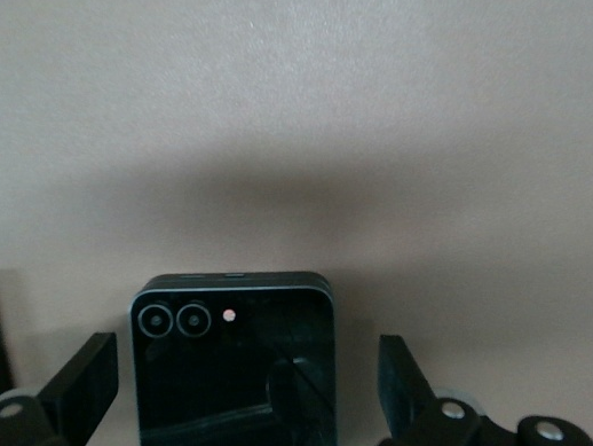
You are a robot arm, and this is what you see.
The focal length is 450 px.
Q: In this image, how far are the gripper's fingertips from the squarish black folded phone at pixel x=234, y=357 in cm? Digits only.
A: 1.4
